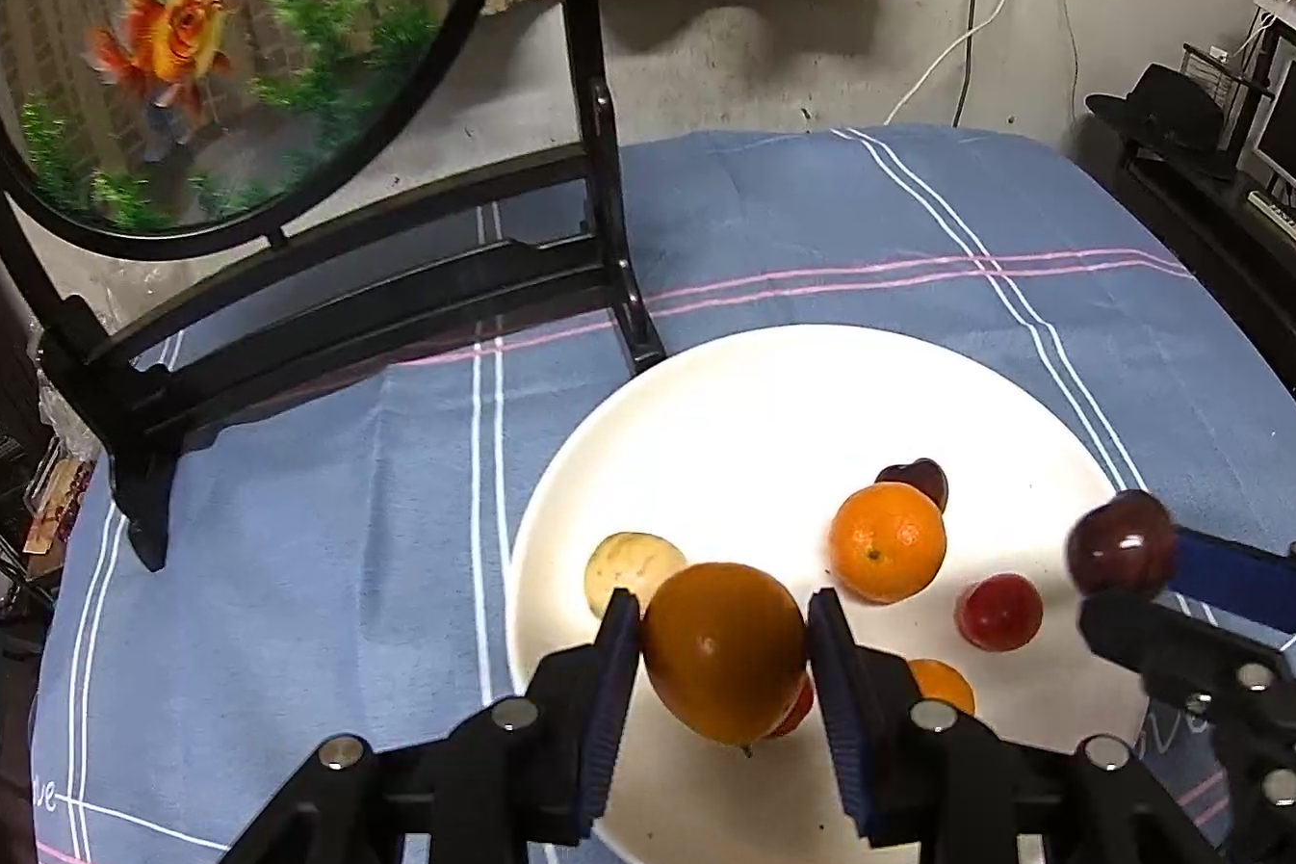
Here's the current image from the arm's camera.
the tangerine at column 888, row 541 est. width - 1.7 in
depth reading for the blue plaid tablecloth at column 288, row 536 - 9.6 in
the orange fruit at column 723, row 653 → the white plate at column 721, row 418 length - 6.7 in
